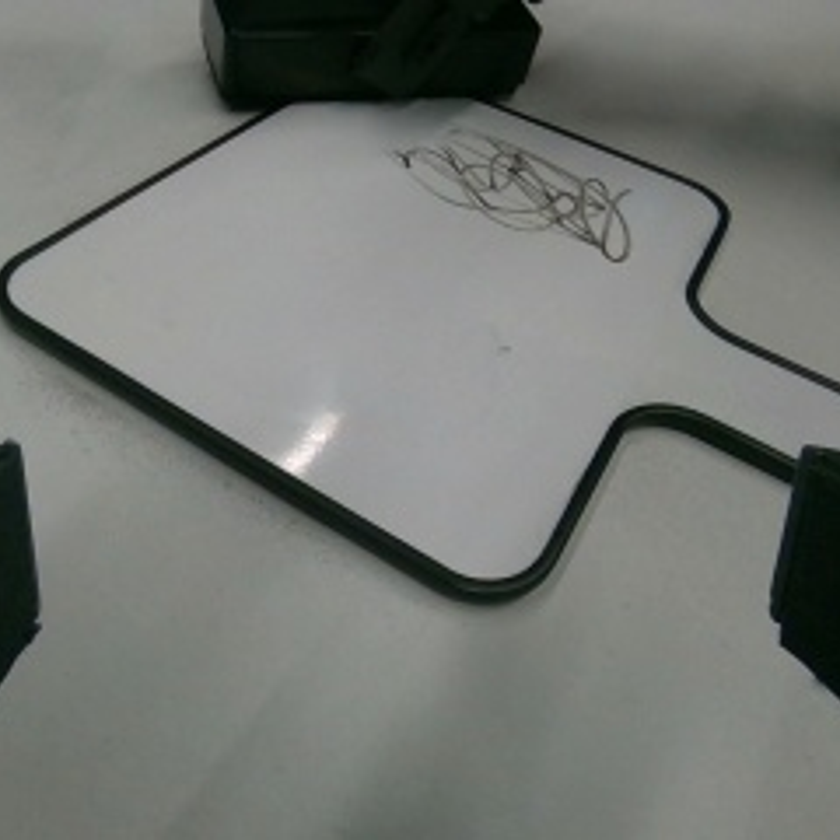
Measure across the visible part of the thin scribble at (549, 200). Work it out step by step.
Physical span ≈ 8.1 cm
Opposite edges: (414, 147), (628, 232)
Span in the image = √((628 - 414)² + (232 - 147)²) = 230 px
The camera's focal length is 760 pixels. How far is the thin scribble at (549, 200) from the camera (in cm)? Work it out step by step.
Depth = focal length · physical span / span in the image = 760 · 8.1 / 230 = 26.8 cm
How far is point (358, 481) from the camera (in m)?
0.18
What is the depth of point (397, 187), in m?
0.26
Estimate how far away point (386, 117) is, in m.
0.29
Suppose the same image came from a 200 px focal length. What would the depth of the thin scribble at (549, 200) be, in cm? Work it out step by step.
Depth = focal length · physical span / span in the image = 200 · 8.1 / 230 = 7.0 cm
